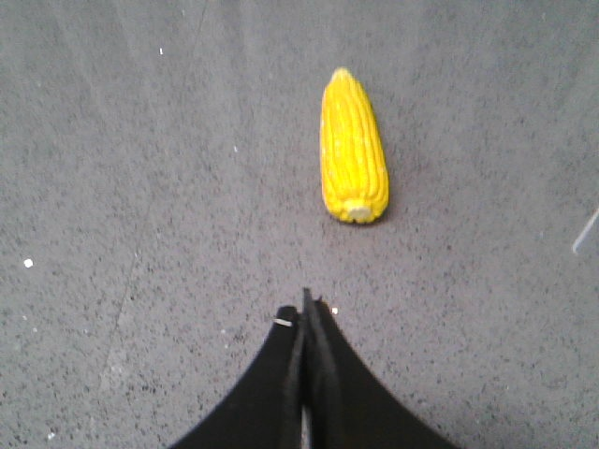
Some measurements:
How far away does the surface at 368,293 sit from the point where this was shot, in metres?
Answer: Somewhere near 0.329 m.
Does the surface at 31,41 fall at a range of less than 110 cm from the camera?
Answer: yes
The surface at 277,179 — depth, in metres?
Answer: That's 0.400 m.
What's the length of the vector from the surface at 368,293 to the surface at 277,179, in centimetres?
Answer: Somewhere around 13.1 cm.
